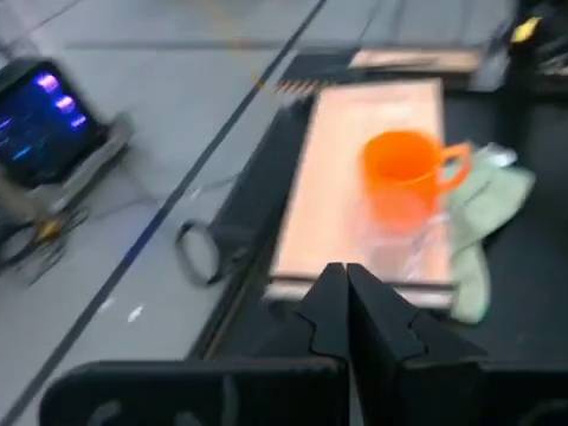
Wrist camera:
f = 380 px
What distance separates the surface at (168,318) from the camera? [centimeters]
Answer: 147.8 centimeters.
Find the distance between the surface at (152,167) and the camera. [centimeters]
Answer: 213.0 centimeters.
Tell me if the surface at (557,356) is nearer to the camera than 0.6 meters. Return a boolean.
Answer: True
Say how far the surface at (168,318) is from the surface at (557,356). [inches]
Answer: 51.6 inches.
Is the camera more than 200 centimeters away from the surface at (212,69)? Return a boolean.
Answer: True
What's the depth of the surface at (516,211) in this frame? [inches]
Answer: 22.8 inches.
